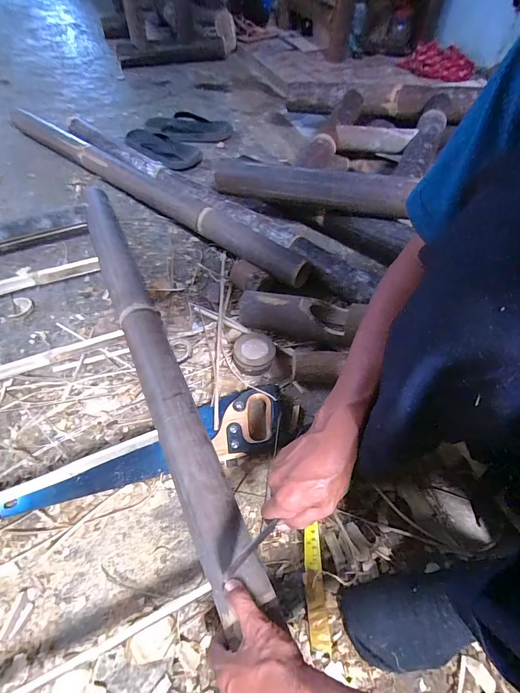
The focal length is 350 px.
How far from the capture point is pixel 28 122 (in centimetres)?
108.6

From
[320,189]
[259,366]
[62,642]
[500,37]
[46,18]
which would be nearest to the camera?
[62,642]

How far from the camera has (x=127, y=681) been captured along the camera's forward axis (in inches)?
15.07

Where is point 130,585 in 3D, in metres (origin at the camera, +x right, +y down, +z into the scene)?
(-0.172, 0.320, 0.442)

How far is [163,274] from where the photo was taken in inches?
32.20

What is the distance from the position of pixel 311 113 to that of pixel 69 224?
2.525ft

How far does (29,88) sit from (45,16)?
739 millimetres

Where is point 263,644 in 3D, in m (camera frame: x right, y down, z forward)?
(0.003, 0.291, 0.318)

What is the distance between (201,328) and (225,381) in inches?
5.52

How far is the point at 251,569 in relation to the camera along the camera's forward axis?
0.398m

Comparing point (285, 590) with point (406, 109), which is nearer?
point (285, 590)

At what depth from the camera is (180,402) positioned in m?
0.521

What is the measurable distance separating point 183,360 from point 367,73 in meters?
1.522

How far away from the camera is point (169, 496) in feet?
1.685

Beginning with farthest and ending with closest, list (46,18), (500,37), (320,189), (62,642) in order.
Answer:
1. (46,18)
2. (500,37)
3. (320,189)
4. (62,642)

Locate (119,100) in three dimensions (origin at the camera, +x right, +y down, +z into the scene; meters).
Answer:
(-0.491, -0.857, 1.277)

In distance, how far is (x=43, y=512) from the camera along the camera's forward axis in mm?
492

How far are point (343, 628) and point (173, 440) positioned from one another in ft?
1.090

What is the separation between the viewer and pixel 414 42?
5.332 ft

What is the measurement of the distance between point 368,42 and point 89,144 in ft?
4.118

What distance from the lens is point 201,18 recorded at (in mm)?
1585

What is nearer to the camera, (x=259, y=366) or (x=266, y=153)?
(x=259, y=366)
